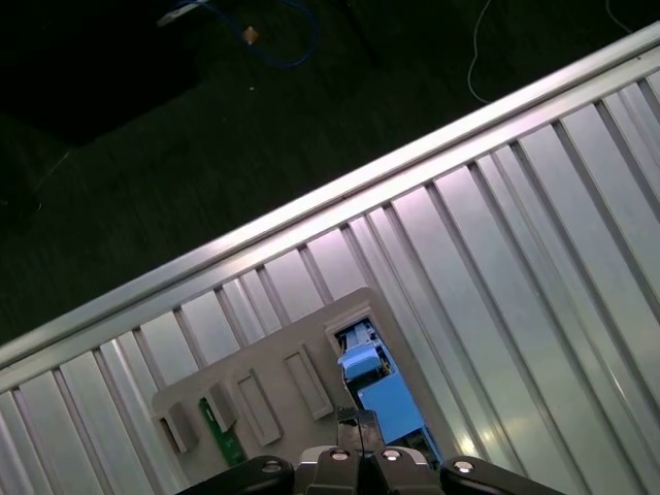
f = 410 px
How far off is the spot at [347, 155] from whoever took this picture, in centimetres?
Approx. 115.0 centimetres.
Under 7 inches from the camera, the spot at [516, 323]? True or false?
False.
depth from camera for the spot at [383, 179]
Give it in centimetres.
Approx. 34.7 centimetres.
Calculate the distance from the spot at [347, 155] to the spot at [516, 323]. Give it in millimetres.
Approx. 887 millimetres.
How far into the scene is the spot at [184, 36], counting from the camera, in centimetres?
Approx. 119.0 centimetres.
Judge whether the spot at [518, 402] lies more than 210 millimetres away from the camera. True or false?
True.
